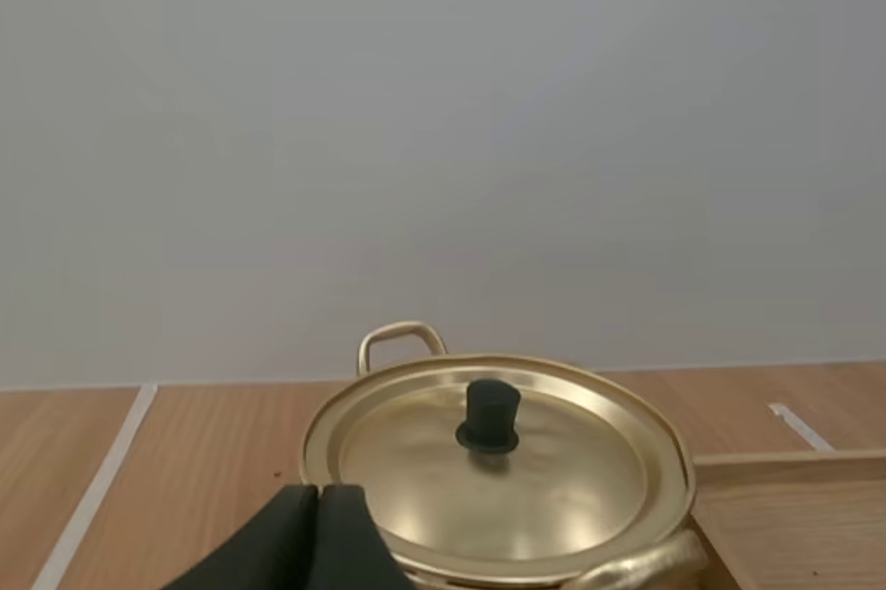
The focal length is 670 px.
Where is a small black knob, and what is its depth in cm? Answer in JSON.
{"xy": [486, 431], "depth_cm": 28.5}
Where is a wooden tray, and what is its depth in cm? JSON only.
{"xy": [816, 537], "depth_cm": 33.4}
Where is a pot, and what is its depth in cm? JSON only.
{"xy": [531, 488], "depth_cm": 26.7}
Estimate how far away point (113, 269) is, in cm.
46.0
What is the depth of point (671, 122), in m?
0.435
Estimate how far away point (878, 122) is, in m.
0.444
